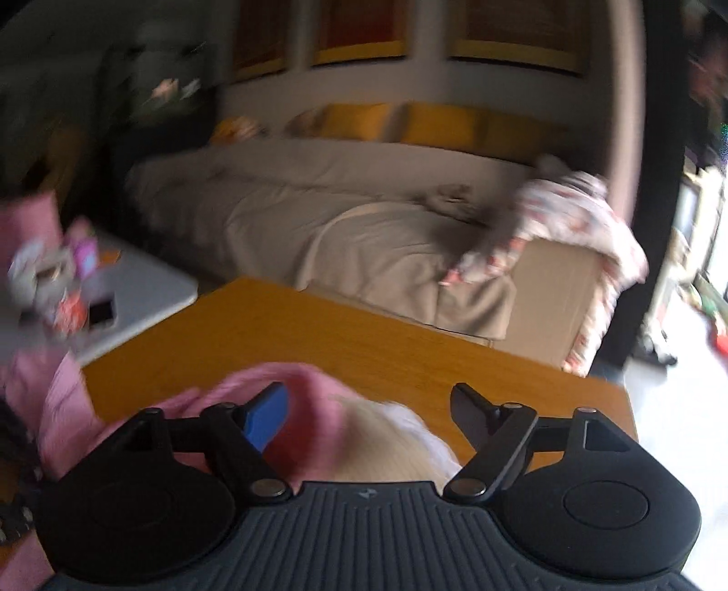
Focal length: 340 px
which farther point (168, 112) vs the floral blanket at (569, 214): point (168, 112)
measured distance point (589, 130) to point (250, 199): 5 feet
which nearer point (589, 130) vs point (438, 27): point (589, 130)
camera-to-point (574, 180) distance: 3 feet
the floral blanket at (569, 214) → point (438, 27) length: 5 feet
